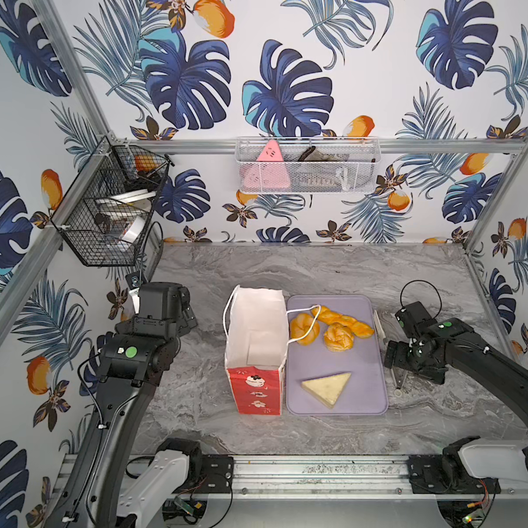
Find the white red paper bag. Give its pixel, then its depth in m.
(255, 325), 0.915 m
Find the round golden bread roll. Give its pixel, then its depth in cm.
(305, 330), 97.3 cm
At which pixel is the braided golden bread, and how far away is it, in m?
(338, 337), 0.944 m
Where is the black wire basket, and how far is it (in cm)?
(106, 215), 82.8 cm
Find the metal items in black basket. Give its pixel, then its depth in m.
(123, 216), 0.839 m
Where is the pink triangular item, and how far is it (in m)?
(269, 173), 0.885 m
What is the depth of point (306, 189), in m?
0.929
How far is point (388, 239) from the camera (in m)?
1.264
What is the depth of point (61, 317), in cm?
77.8
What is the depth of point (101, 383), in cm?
43.9
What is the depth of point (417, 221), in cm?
118.1
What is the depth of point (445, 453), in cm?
69.9
